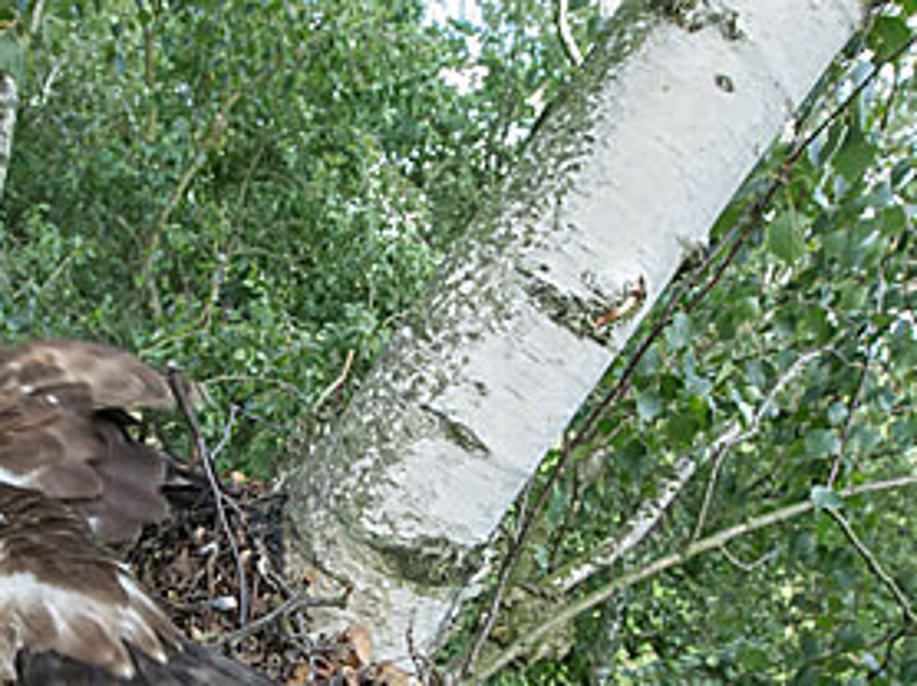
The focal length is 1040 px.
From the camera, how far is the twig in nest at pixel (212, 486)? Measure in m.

Maybe 0.585 meters.

